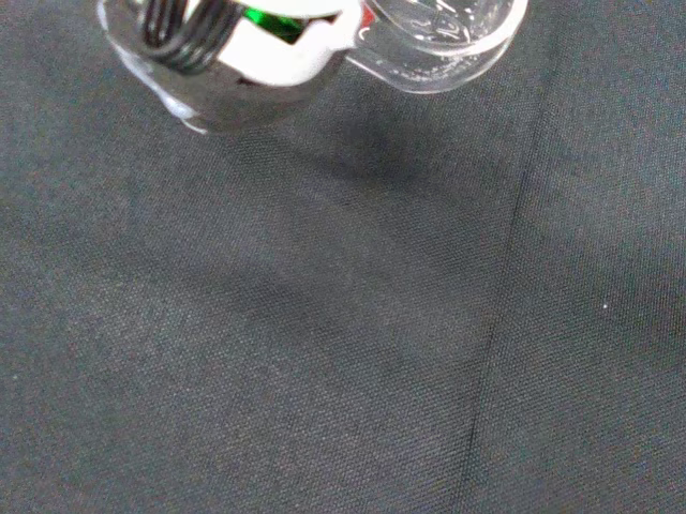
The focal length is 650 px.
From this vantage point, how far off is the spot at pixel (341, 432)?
13.8 centimeters.
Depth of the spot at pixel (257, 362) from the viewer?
14.1 centimeters.
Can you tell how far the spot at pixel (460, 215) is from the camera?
16.1 centimeters.
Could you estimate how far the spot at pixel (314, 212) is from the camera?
15.6 centimeters.
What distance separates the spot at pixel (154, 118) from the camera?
16.0 centimeters.
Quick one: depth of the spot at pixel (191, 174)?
15.5 centimeters.
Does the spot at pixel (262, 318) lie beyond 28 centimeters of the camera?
No.
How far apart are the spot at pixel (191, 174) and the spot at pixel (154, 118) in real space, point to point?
1.8 centimeters.
